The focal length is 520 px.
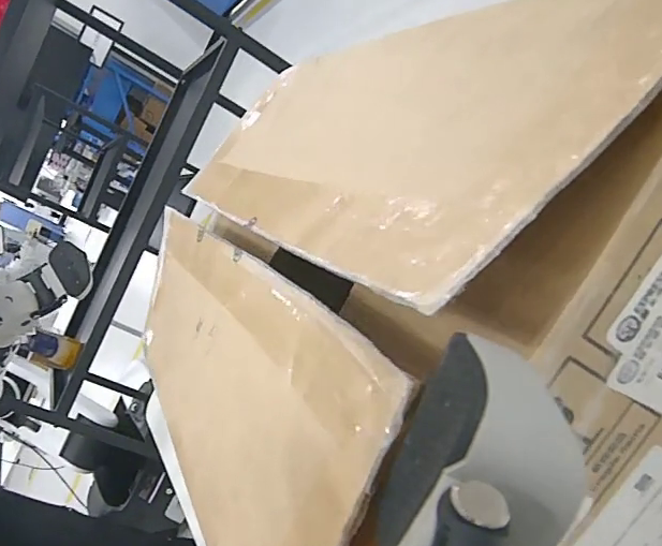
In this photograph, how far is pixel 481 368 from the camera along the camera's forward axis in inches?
3.78

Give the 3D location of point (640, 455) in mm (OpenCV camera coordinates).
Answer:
(89, 54, 169)

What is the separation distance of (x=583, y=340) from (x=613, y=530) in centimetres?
7.6

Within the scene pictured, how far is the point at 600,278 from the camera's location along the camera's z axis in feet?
0.47

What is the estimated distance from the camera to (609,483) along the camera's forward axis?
16.9 cm

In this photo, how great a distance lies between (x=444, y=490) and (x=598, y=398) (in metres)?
0.09

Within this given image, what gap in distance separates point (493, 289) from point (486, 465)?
87 mm

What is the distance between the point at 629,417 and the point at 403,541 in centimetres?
10.6

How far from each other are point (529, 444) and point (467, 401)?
0.01 metres

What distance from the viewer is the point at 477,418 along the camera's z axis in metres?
0.09

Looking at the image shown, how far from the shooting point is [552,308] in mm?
144

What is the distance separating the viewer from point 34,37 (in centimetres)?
93.3

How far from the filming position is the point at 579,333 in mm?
145

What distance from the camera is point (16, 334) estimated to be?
454 mm

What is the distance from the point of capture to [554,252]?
15.3cm

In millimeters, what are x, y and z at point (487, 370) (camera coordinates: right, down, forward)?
(26, 17, 95)

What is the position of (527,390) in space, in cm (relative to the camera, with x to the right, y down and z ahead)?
(3.2, 1.9, 9.3)
